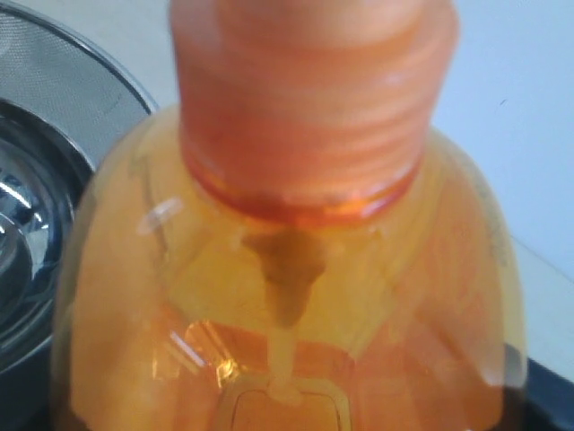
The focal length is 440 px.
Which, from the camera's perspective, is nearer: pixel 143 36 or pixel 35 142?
pixel 35 142

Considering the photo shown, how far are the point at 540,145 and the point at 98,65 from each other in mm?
334

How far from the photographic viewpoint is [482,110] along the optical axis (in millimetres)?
367

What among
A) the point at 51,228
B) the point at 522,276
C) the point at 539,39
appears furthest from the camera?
the point at 522,276

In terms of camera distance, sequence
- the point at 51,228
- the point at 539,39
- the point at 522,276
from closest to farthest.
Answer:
the point at 51,228
the point at 539,39
the point at 522,276

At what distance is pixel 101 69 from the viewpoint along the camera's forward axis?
227 mm

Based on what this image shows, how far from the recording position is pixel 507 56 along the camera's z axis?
13.12 inches

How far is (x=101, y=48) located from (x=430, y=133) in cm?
27.9

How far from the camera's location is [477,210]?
40.3 cm

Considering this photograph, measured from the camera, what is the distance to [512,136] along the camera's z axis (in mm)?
369

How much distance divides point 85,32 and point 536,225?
41.6cm

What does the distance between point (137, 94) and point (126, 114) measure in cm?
1.2

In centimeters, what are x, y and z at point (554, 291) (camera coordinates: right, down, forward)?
(23.9, 8.0, 39.7)

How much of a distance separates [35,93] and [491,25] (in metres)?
0.301

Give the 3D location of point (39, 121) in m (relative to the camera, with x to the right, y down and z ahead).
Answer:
(-0.117, -0.038, 0.212)

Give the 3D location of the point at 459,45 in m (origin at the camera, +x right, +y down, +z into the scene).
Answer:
(0.134, -0.120, 0.345)

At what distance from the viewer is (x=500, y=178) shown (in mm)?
397

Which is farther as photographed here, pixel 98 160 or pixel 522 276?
pixel 522 276

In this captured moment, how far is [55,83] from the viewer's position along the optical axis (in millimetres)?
221

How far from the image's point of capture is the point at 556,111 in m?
0.343

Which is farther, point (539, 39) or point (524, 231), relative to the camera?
point (524, 231)

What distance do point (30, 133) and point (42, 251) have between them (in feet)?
0.185

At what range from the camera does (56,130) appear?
21.3 cm
